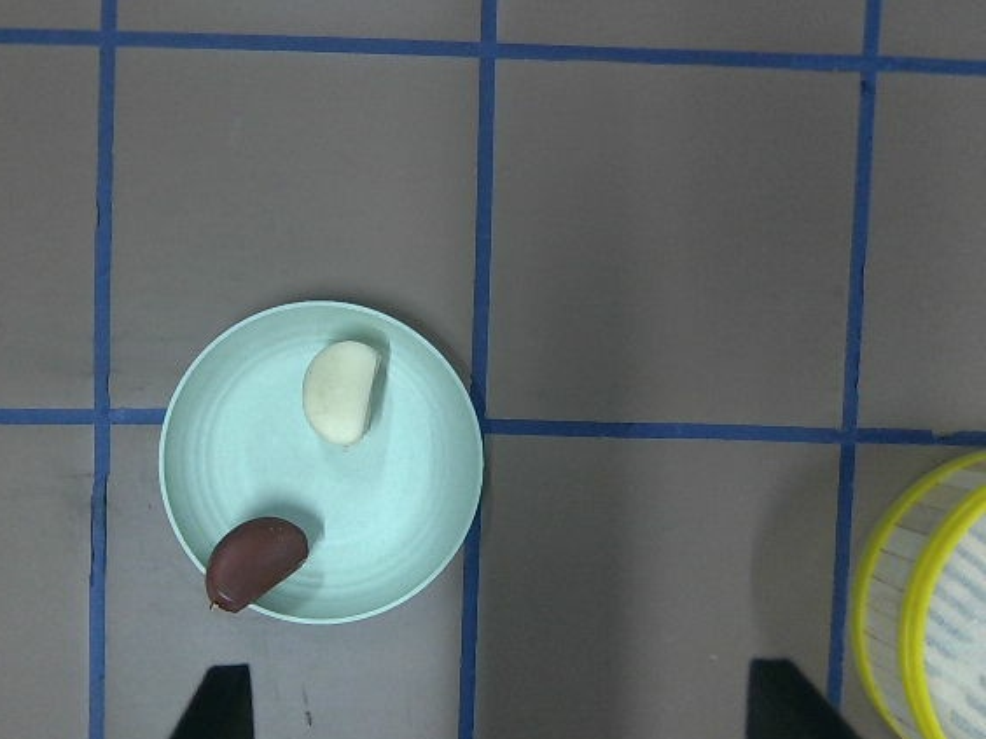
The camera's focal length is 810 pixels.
Prompt: width check, the cream bun vs 2.1 cm: is it wider
Write 1 for yes and 0 for no.
Response: 1

Prompt: What's the overall length of the cream bun? Report lengths in cm.
Response: 6 cm

Prompt: How far is the cream bun from where the picture was taken? Report lengths in cm.
Response: 48 cm

